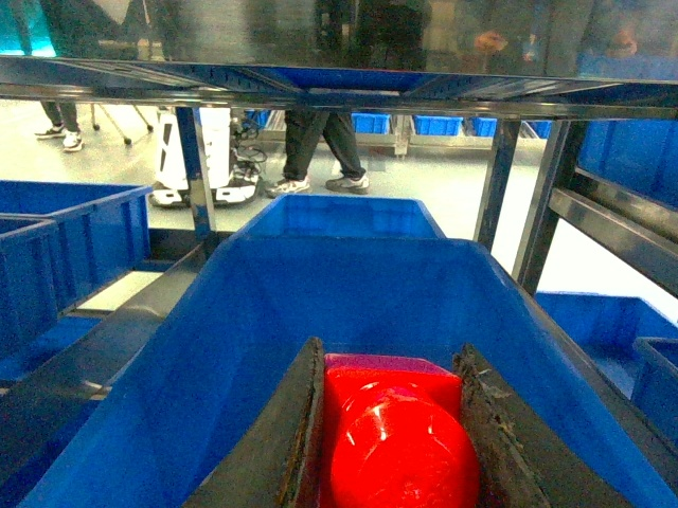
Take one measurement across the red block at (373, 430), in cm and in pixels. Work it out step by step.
Actual span ≈ 2.5 cm
Opposite edges: (323, 430), (464, 430)
Span in the image = 464 - 323 = 141 px
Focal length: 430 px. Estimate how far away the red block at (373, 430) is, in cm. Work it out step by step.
Distance = focal length * actual span / span in the image = 430 * 2.5 / 141 = 7.6 cm
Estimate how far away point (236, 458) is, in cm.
6.5
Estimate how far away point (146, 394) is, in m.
0.298
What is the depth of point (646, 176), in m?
0.719
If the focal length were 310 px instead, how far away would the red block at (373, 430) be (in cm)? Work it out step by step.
Distance = focal length * actual span / span in the image = 310 * 2.5 / 141 = 5.5 cm
